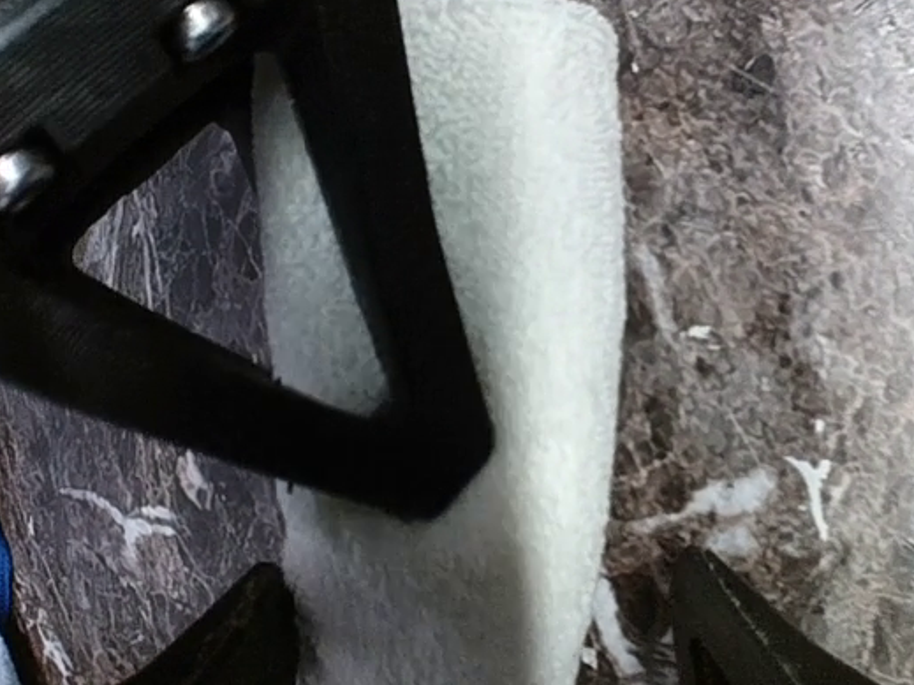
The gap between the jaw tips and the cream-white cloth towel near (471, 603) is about 1.3 centimetres.
